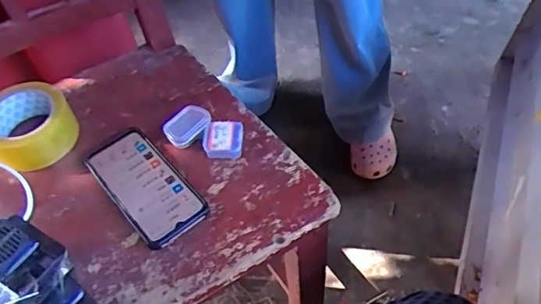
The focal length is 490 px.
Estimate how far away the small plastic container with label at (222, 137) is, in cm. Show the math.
Edge pixels: (202, 140), (242, 140)
True size across the line of sight ≈ 4.9 cm
Size in the image = 242 − 202 = 40 px
Depth = focal length × true size / size in the image = 490 × 4.9 / 40 = 60.0 cm
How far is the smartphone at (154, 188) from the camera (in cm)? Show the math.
Edge pixels: (111, 141), (184, 232)
True size across the line of sight ≈ 13.6 cm
Size in the image = √((184 − 111)² + (232 − 141)²) = 117 px
Depth = focal length × true size / size in the image = 490 × 13.6 / 117 = 57.0 cm
